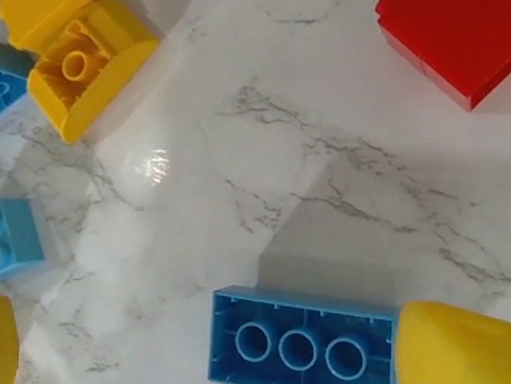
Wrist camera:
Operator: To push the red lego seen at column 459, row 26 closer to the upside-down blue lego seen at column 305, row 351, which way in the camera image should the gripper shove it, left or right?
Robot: left
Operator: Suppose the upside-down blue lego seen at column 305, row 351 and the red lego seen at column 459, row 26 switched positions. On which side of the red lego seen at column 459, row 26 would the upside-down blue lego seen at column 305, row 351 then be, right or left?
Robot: right
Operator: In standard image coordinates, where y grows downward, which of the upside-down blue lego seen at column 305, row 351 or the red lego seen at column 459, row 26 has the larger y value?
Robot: the upside-down blue lego
